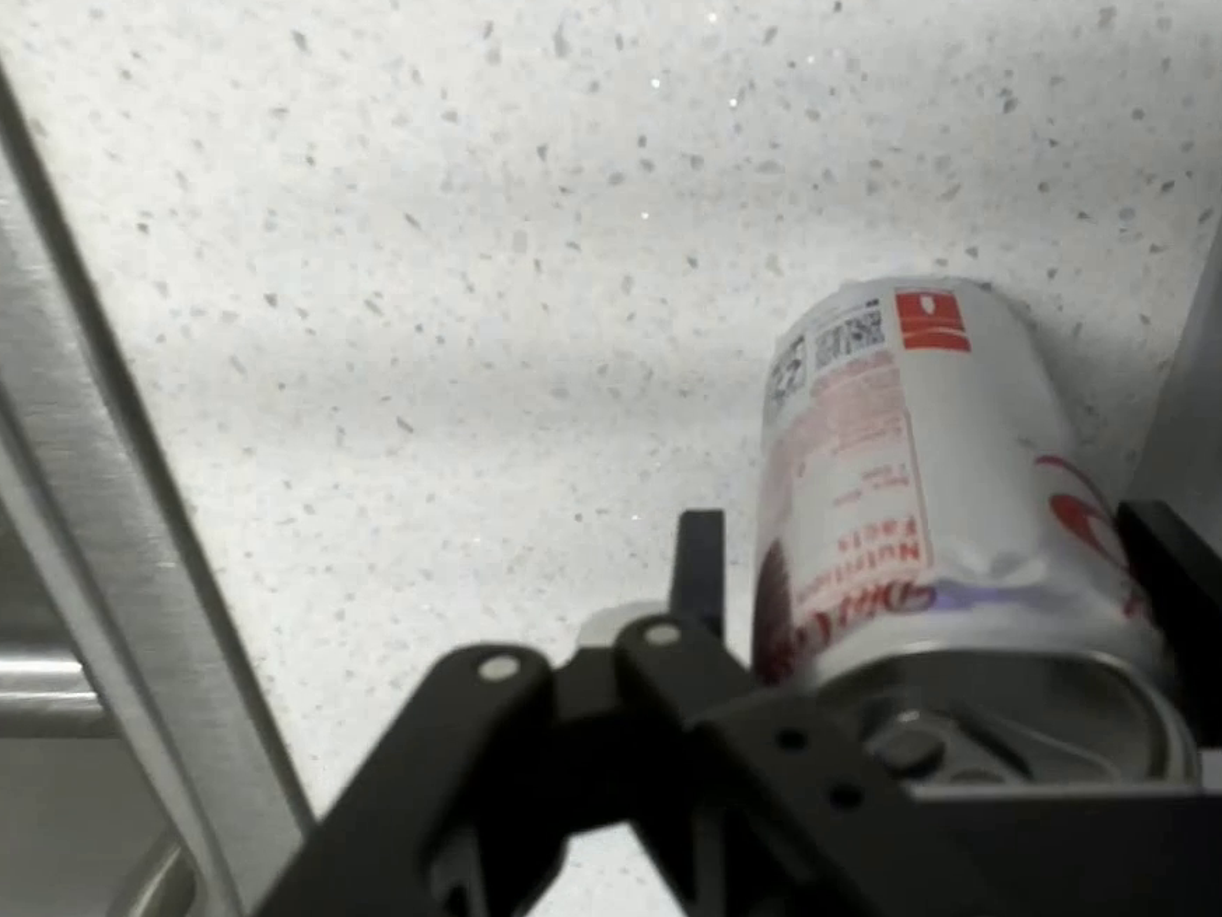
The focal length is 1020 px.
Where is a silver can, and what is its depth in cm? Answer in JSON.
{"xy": [953, 611], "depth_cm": 12.6}
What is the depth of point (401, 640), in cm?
26.1
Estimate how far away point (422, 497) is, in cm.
23.7
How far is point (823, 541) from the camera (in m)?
0.142
